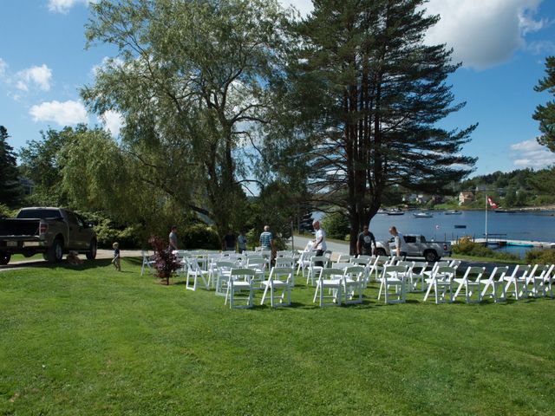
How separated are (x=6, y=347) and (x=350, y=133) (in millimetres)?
20150

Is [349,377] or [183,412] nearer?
[183,412]

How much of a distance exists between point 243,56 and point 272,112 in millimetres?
2495

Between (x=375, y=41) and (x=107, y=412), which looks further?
(x=375, y=41)

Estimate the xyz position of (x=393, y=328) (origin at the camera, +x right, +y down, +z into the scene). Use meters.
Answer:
(1.85, 1.92, 7.80)

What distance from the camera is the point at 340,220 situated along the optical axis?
48219 millimetres

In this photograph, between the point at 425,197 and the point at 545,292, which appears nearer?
the point at 545,292

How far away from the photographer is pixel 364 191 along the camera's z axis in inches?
931

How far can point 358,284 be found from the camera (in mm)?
10172

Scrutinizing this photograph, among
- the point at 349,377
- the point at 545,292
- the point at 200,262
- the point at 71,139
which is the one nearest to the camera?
the point at 349,377

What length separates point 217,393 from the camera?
16.4 ft

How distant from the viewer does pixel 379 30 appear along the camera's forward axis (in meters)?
22.9

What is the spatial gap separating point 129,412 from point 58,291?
6720 millimetres

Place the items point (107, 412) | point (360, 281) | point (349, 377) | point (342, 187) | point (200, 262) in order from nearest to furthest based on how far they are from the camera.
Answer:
point (107, 412)
point (349, 377)
point (360, 281)
point (200, 262)
point (342, 187)

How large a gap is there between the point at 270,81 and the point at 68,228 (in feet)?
31.9

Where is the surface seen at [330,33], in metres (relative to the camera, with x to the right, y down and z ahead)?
(2.49, -8.15, 22.73)

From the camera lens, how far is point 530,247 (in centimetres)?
5331

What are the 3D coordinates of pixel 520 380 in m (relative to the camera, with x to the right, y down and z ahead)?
(2.86, 2.03, 5.73)

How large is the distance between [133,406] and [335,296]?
19.6ft

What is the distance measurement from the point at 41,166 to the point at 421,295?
47.1 m

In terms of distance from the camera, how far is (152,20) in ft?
62.8

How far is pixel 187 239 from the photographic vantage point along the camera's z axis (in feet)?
96.5

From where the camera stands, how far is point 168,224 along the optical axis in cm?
2058
